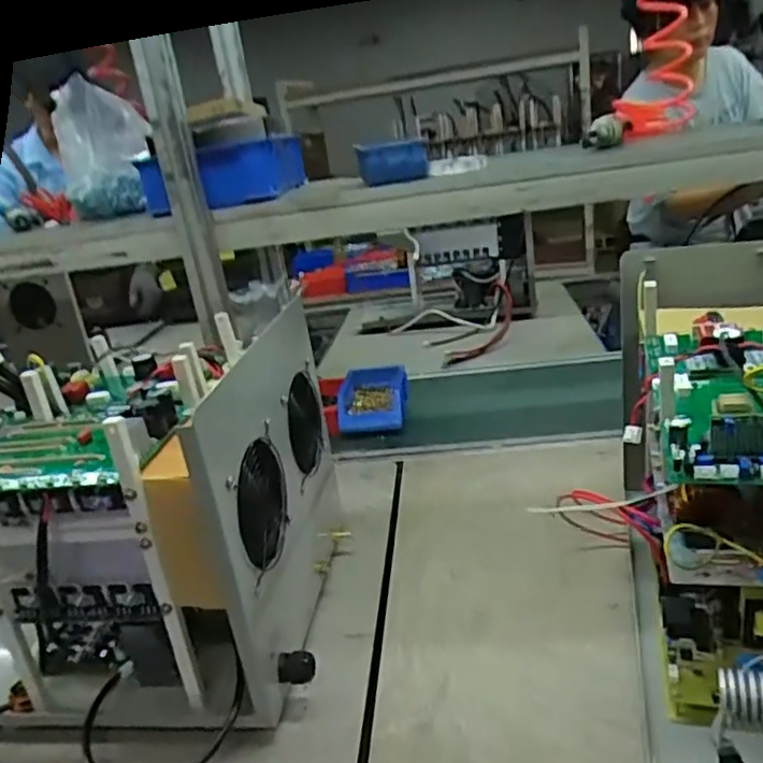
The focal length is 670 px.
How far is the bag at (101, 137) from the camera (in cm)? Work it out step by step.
Edges: (77, 72), (104, 218)
Real span ≈ 25.2 cm
Span in pixels = sqrt((104 - 77)^2 + (218 - 72)^2) = 148 px
Distance = focal length * real span / span in pixels = 670 * 25.2 / 148 = 114.1 cm
